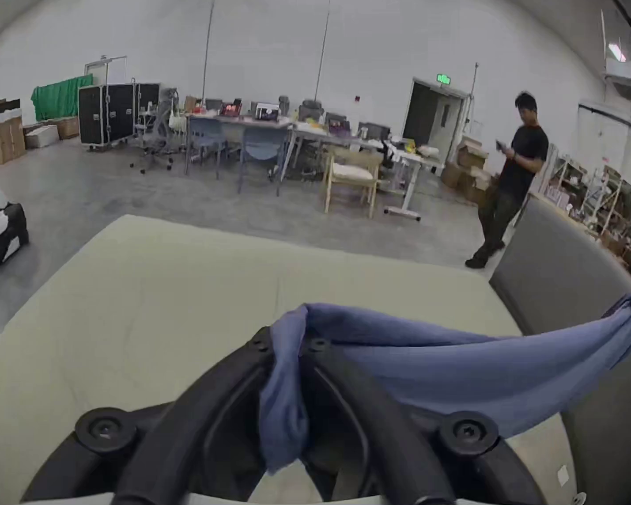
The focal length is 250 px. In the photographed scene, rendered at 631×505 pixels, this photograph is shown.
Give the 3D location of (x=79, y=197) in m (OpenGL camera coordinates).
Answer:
(-2.669, 0.545, -1.937)

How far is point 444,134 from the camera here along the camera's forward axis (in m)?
5.547

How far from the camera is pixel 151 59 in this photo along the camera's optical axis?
12.667ft

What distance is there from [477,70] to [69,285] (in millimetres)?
7508

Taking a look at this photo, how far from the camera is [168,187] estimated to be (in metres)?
2.524

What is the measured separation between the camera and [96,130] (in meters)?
2.969

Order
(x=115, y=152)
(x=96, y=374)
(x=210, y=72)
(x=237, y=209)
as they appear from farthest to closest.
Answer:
1. (x=210, y=72)
2. (x=115, y=152)
3. (x=237, y=209)
4. (x=96, y=374)

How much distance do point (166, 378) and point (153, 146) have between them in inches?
132.89

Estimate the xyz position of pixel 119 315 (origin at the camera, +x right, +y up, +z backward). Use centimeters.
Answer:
(-60.3, -21.9, -61.2)

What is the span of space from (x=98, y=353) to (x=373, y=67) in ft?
19.756

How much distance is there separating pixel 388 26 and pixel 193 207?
5434 millimetres

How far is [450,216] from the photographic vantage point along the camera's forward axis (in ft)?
11.438

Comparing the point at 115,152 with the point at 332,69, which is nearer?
the point at 115,152

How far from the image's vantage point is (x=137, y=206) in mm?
2043

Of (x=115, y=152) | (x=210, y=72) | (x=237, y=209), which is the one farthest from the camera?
(x=210, y=72)

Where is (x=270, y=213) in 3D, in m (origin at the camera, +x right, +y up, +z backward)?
(-0.446, 0.389, -2.443)

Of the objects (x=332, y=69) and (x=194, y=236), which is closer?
(x=194, y=236)

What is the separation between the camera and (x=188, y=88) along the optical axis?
14.498 ft

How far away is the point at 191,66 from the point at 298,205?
184.30 inches

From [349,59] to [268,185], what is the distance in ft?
12.067

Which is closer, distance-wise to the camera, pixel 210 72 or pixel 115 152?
pixel 115 152

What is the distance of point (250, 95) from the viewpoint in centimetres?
462.4

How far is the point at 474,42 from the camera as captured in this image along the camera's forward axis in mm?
3753
